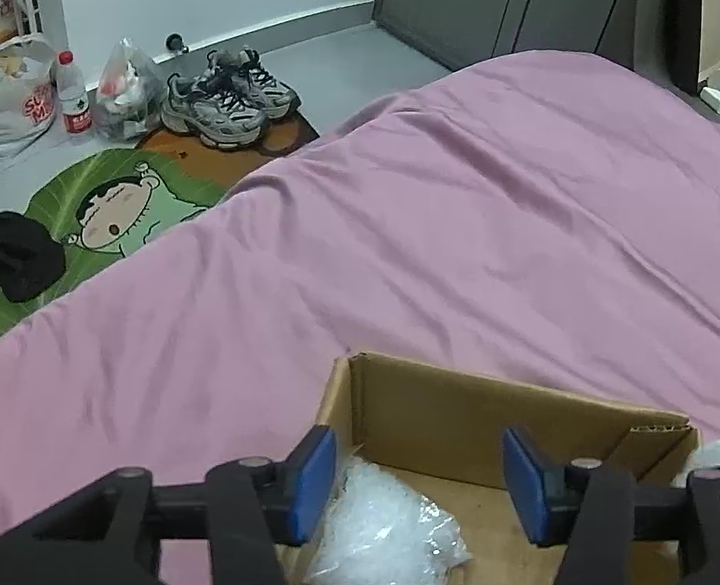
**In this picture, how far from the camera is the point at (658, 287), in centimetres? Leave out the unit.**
36.7

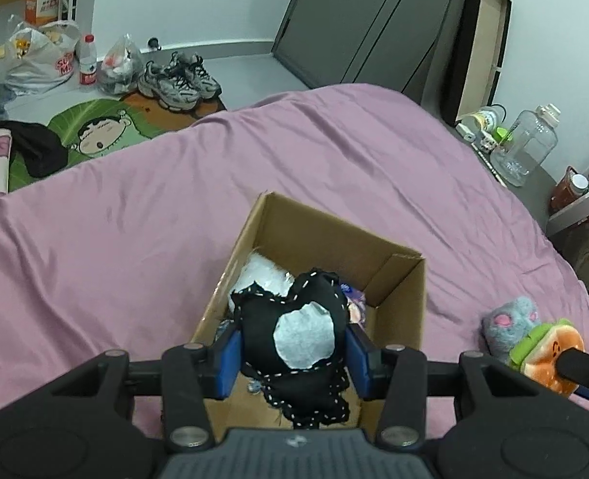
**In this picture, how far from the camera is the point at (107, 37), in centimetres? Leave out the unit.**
99.0

